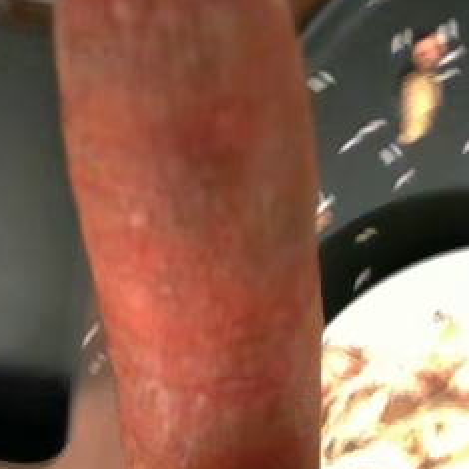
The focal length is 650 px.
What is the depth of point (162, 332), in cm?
7.2
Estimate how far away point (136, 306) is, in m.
0.072
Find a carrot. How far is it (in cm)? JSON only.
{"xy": [188, 132], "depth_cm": 6.4}
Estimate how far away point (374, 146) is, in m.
0.266
